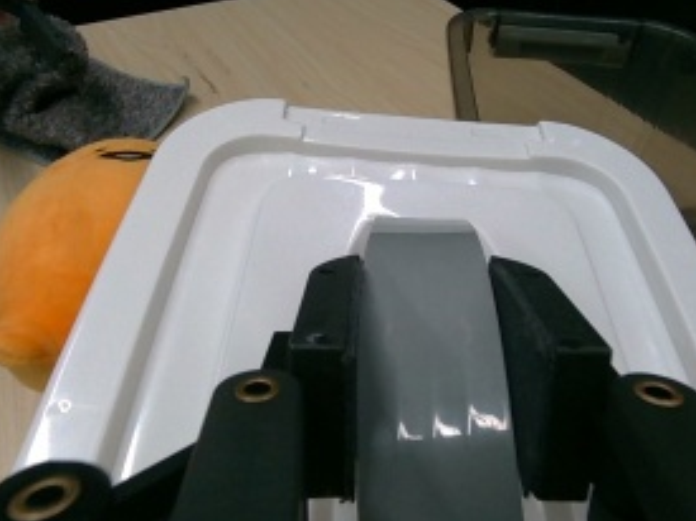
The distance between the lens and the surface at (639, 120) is 38.0cm.
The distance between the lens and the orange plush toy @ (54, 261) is 23.3cm.
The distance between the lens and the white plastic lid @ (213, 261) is 15.7cm.
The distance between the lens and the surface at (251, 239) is 16.5cm.
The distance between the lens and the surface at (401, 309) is 9.3cm.
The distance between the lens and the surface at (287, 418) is 6.4cm.
